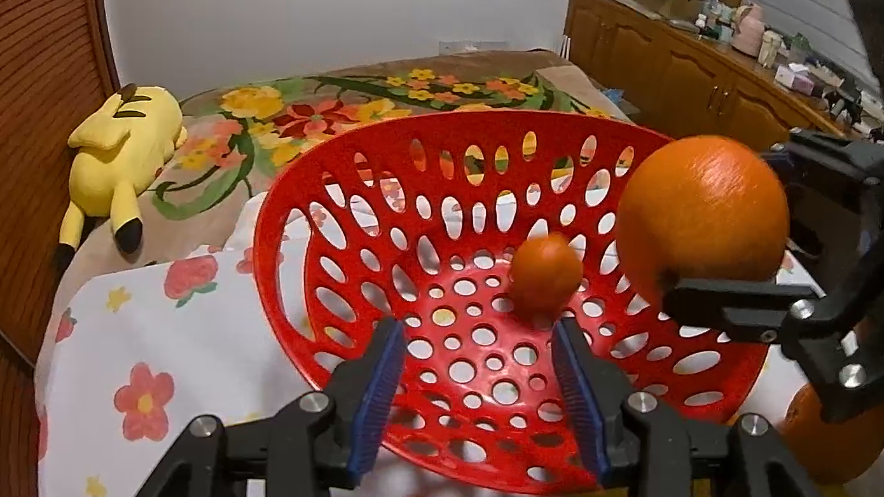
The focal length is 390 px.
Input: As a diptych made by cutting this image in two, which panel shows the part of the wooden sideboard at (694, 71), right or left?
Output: right
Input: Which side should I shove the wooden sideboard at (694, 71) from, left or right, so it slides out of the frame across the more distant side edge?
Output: right
